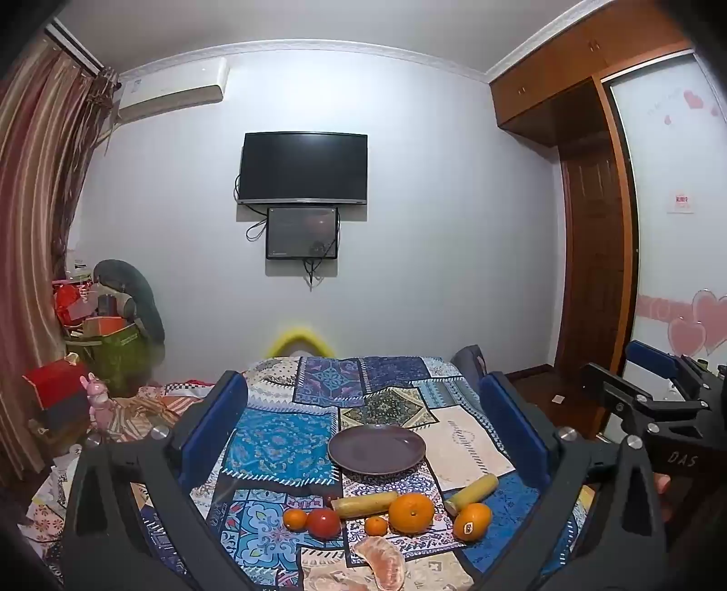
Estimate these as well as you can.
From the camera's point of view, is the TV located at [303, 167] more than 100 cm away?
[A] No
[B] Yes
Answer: B
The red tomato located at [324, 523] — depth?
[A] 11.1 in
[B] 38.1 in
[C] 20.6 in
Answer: A
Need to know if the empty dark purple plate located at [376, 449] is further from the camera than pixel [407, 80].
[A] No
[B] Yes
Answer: A
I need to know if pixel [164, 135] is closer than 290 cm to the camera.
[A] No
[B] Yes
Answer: B
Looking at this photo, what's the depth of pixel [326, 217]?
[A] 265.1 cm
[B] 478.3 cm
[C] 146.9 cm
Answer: C
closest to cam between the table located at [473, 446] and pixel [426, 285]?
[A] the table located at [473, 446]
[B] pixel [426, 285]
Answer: A
